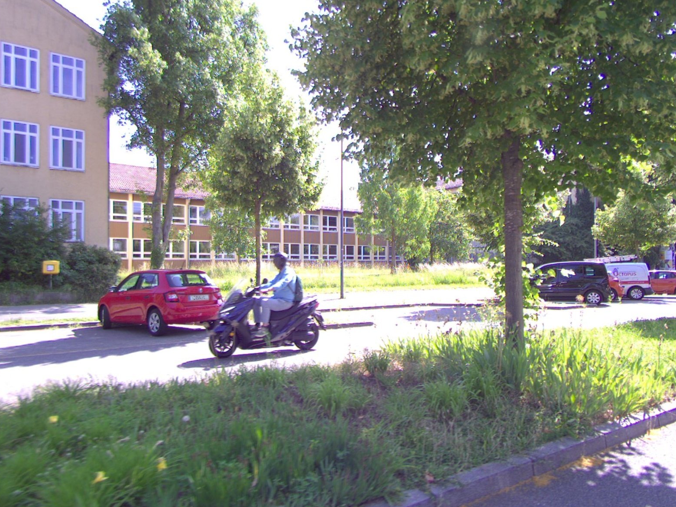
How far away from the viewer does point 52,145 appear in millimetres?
20835

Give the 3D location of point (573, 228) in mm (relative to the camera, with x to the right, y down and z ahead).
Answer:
(24570, -2485, 46053)

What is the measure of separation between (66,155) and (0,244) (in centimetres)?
800

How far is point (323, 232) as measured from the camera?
5469cm

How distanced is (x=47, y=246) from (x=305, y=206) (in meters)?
11.4

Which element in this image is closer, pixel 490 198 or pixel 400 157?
pixel 400 157

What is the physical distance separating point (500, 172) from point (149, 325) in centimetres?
772

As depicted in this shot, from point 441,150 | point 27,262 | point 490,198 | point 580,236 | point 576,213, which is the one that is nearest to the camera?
point 441,150

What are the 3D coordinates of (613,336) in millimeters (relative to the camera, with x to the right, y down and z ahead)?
(4077, 1178, 6542)

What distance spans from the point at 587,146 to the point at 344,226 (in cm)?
5235

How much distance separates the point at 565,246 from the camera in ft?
150

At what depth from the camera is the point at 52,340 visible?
8738 millimetres

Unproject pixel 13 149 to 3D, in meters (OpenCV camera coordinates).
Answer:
(-15.72, -4.84, 19.89)

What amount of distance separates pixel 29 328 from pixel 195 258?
1372 inches

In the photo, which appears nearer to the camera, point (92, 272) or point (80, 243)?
point (92, 272)

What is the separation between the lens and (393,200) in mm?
35893

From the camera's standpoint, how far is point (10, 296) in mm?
14552

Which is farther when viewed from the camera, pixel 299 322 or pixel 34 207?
pixel 34 207

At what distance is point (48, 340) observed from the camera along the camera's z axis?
8708mm

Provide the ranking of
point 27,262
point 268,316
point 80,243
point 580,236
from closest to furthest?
point 268,316 → point 27,262 → point 80,243 → point 580,236

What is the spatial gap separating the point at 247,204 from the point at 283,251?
39.2 m

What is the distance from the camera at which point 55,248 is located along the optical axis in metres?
16.4

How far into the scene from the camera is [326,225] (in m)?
55.0
